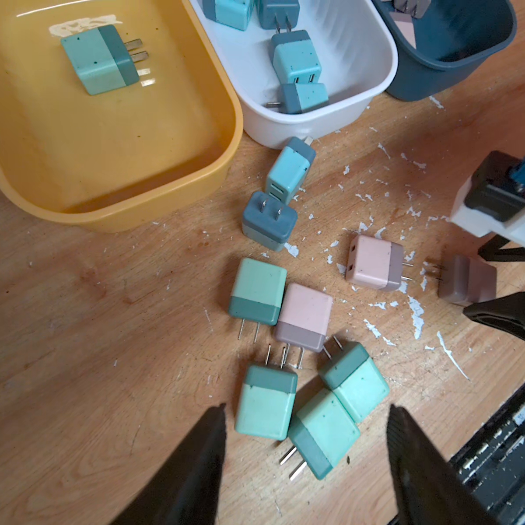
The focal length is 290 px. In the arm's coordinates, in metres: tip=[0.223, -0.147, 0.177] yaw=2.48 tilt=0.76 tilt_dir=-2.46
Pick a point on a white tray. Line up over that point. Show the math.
White tray: pixel (343, 24)
Going straight down, the gripper lands at: (266, 374)
Error right in the image: about 0.073 m
Error up in the image: about 0.328 m
Image right, in the arm's axes = (cos(yaw), sin(yaw)) = (cos(2.48), sin(2.48)) = (-0.789, 0.614)
Image up, in the arm's axes = (-sin(yaw), cos(yaw)) = (-0.614, -0.789)
Move = error right * image right + error up * image up = 0.073 * (-0.789, 0.614) + 0.328 * (-0.614, -0.789) = (-0.259, -0.214) m
New position = tip + move = (0.223, -0.147) + (-0.259, -0.214) = (-0.036, -0.361) m
Length of the move = sqrt((-0.259)^2 + (-0.214)^2) = 0.336 m
Already lined up (within 0.02 m)? 0.336 >= 0.02, so no
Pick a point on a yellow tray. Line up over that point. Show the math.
Yellow tray: pixel (104, 161)
Going straight down, the gripper lands at: (266, 374)
Error right in the image: about -0.145 m
Error up in the image: about 0.166 m
Image right, in the arm's axes = (cos(yaw), sin(yaw)) = (cos(2.48), sin(2.48)) = (-0.789, 0.614)
Image up, in the arm's axes = (-sin(yaw), cos(yaw)) = (-0.614, -0.789)
Move = error right * image right + error up * image up = -0.145 * (-0.789, 0.614) + 0.166 * (-0.614, -0.789) = (0.012, -0.220) m
New position = tip + move = (0.223, -0.147) + (0.012, -0.220) = (0.235, -0.367) m
Length of the move = sqrt(0.012^2 + (-0.220)^2) = 0.220 m
Already lined up (within 0.02 m)? 0.220 >= 0.02, so no
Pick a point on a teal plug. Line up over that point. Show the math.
Teal plug: pixel (101, 59)
Going straight down, the gripper lands at: (266, 374)
Error right in the image: about -0.147 m
Error up in the image: about 0.239 m
Image right, in the arm's axes = (cos(yaw), sin(yaw)) = (cos(2.48), sin(2.48)) = (-0.789, 0.614)
Image up, in the arm's axes = (-sin(yaw), cos(yaw)) = (-0.614, -0.789)
Move = error right * image right + error up * image up = -0.147 * (-0.789, 0.614) + 0.239 * (-0.614, -0.789) = (-0.031, -0.279) m
New position = tip + move = (0.223, -0.147) + (-0.031, -0.279) = (0.192, -0.426) m
Length of the move = sqrt((-0.031)^2 + (-0.279)^2) = 0.281 m
Already lined up (within 0.02 m)? 0.281 >= 0.02, so no
